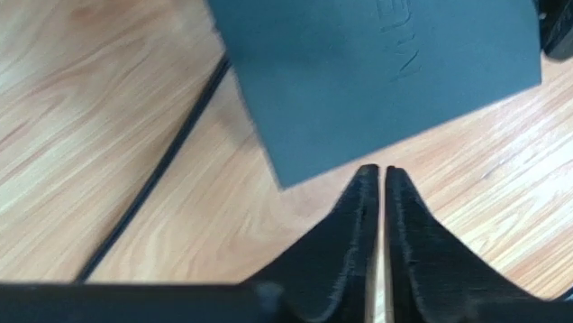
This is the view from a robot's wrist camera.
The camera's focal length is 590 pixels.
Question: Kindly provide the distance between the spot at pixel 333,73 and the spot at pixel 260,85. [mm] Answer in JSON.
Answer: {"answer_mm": 22}

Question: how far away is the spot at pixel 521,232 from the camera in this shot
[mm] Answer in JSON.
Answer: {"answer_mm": 278}

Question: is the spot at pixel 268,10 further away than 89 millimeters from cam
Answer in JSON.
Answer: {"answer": true}

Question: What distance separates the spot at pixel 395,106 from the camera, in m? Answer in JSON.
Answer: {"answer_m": 0.186}

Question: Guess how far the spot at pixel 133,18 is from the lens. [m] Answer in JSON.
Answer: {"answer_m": 0.180}

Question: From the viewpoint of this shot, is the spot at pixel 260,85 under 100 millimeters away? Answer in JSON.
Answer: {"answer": false}

